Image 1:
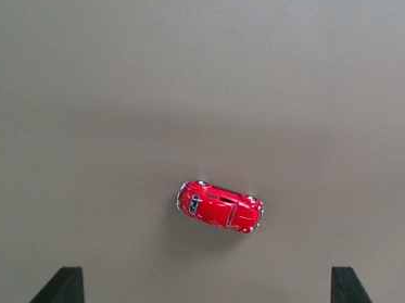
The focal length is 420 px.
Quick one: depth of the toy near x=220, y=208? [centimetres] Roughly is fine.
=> 53
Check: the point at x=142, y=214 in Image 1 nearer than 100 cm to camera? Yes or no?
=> Yes
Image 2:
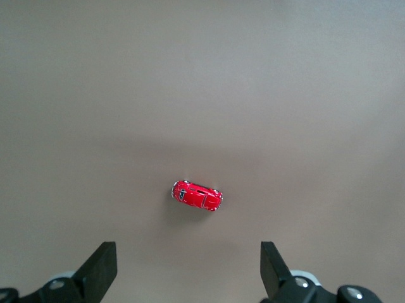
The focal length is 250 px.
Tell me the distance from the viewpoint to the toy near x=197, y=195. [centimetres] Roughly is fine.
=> 52
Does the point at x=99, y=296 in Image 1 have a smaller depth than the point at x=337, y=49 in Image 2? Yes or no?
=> No
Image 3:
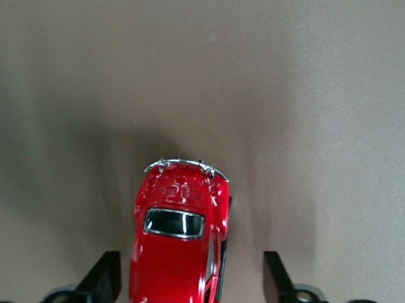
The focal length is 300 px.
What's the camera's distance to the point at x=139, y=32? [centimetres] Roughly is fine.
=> 14
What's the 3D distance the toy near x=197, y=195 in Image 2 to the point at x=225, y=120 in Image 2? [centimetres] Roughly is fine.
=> 17
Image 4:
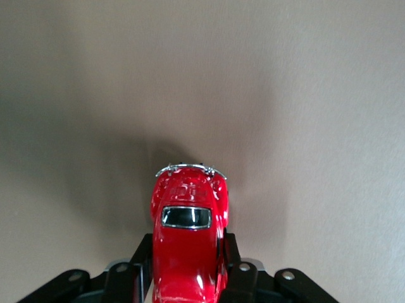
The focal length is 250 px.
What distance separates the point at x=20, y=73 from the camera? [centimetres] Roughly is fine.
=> 15
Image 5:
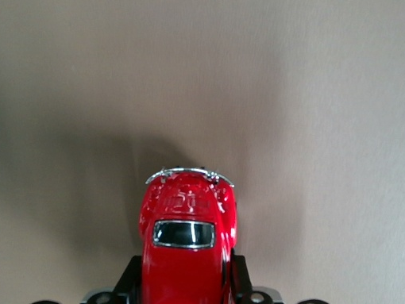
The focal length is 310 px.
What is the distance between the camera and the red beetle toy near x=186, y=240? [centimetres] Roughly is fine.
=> 12
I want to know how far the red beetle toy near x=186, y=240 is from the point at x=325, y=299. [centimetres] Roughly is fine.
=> 8
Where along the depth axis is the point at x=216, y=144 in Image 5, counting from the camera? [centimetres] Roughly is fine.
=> 14
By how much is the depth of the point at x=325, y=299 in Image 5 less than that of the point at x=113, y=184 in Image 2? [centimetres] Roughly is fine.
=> 39
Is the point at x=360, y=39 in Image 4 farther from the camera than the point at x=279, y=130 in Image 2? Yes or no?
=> No
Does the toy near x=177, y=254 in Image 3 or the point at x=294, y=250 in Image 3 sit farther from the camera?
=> point at x=294, y=250 in Image 3
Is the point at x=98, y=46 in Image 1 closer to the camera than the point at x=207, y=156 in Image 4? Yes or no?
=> No
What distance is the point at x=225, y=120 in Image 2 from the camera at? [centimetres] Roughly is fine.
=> 52
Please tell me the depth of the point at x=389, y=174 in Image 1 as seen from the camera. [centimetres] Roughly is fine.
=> 54
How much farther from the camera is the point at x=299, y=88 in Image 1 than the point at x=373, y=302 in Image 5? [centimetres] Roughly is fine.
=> 37
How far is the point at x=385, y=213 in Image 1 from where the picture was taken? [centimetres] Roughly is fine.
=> 56
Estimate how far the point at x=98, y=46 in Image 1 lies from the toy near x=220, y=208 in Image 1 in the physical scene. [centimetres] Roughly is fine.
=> 26
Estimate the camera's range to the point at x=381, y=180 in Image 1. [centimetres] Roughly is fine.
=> 55
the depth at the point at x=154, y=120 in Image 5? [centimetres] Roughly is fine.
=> 15
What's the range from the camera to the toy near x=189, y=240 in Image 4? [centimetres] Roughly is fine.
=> 12
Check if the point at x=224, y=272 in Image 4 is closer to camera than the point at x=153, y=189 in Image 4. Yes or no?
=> Yes
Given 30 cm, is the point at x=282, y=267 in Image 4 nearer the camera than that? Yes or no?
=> Yes
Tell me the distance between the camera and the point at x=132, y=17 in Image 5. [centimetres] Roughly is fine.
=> 14
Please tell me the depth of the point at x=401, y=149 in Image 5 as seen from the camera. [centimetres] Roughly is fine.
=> 13
